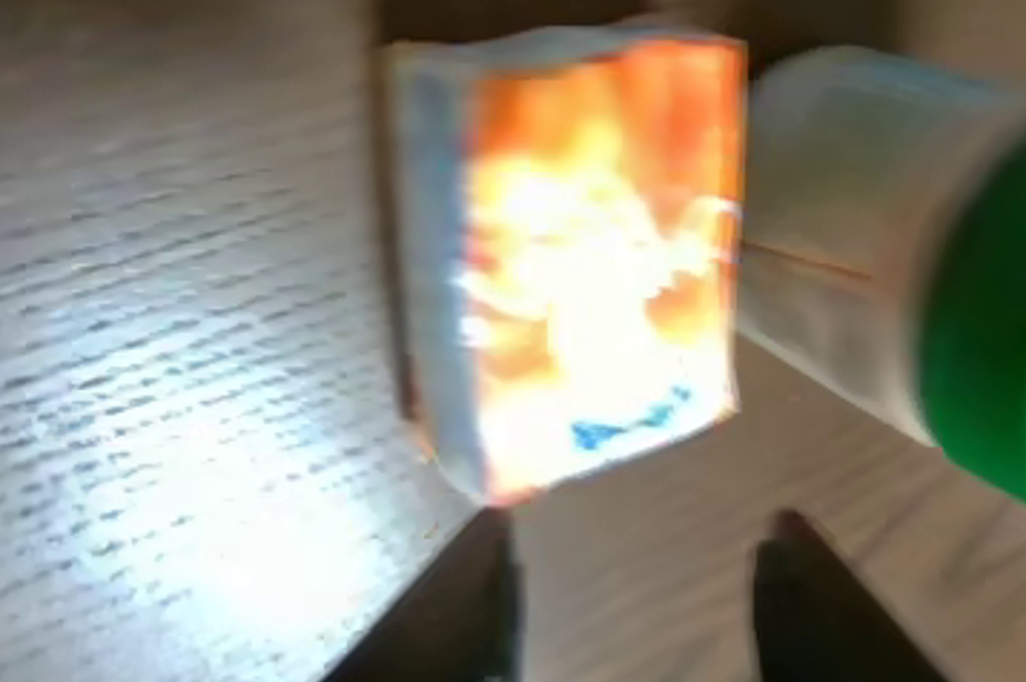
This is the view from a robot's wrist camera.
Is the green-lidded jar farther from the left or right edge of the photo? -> left
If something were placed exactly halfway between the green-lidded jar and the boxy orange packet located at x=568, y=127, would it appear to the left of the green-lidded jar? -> yes
